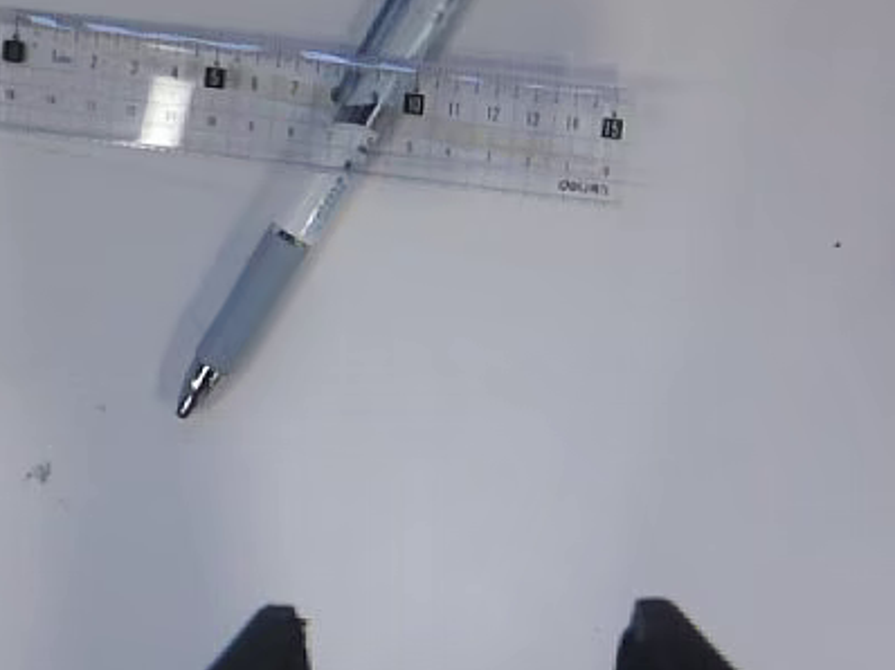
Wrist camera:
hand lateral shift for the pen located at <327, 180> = left: 3.0 centimeters
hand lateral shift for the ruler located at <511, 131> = right: 1.7 centimeters
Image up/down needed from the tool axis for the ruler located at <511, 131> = up
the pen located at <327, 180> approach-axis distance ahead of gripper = 18.0 centimeters
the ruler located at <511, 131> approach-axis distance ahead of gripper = 18.8 centimeters
